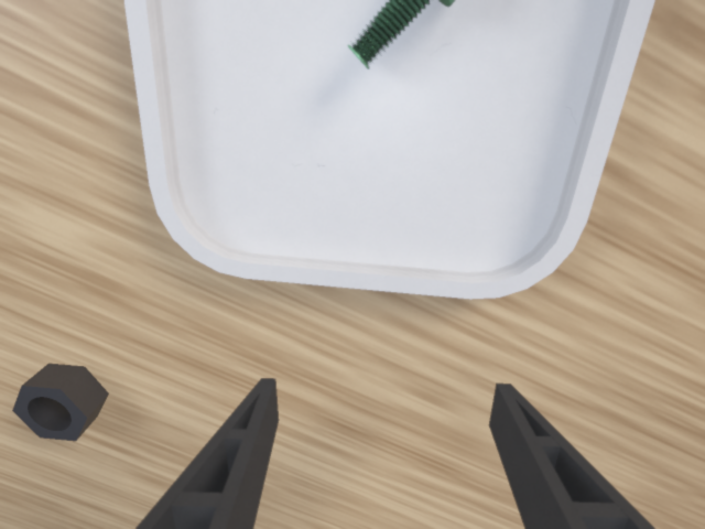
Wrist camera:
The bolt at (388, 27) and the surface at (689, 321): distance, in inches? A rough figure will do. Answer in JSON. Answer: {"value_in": 5}
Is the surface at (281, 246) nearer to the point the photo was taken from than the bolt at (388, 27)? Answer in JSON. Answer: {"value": false}
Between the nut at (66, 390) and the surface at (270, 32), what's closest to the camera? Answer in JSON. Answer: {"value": "surface at (270, 32)"}
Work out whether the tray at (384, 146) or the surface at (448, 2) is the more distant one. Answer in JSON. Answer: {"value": "tray at (384, 146)"}
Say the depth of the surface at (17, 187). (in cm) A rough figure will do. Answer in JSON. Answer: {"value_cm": 13}
